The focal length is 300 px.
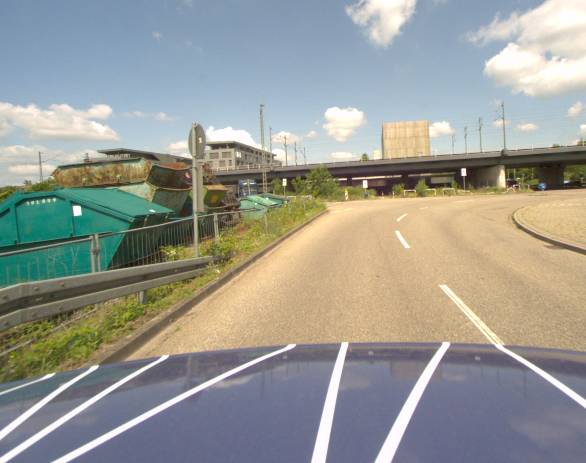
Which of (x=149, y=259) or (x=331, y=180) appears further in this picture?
(x=331, y=180)

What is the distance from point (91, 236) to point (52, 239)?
0.73 metres

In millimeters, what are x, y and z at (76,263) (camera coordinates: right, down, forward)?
(-4240, 565, 7074)

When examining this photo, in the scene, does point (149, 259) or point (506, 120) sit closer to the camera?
point (149, 259)

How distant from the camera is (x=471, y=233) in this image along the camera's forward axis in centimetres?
918

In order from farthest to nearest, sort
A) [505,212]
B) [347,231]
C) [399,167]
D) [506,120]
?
[399,167]
[506,120]
[505,212]
[347,231]

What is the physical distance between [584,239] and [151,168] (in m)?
11.7

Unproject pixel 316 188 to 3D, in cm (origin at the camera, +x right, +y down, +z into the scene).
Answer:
(370, -633, 4335)

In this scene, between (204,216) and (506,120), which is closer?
(204,216)

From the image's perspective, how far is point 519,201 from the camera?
1810 centimetres

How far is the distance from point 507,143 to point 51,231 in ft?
182

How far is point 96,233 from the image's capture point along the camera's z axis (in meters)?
6.97

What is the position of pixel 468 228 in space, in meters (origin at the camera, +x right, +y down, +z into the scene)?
(6.46, -0.05, 10.07)

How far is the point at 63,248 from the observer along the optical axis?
710 cm

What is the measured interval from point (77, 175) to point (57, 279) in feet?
12.0

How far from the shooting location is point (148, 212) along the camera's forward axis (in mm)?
8187

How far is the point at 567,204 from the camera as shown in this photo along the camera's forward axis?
1348cm

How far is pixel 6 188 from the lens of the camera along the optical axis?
3415 inches

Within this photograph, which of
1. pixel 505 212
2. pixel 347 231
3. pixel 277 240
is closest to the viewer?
pixel 277 240

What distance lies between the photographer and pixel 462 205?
18328mm

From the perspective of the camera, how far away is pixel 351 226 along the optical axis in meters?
12.4

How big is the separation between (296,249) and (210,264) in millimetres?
3070

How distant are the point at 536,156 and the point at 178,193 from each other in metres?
56.8
